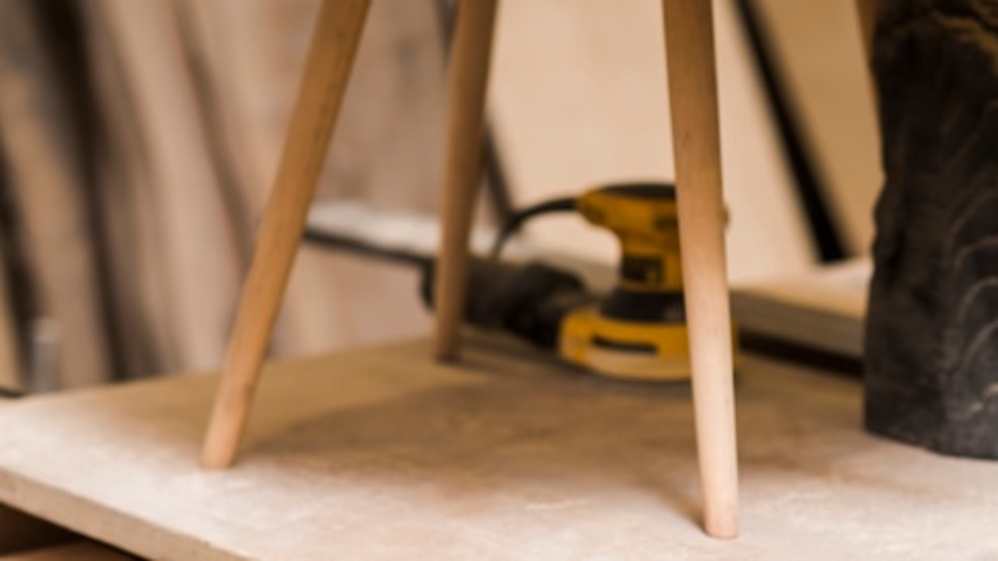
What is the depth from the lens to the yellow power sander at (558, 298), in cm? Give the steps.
Opposite edges: (467, 281), (683, 281)
Real size parallel to the image plane ~ 21.8 cm
Size in the image = 683 - 467 = 216 px
Focal length ~ 3270 px
Distance from the camera = focal length * real size / size in the image = 3270 * 21.8 / 216 = 330.0 cm
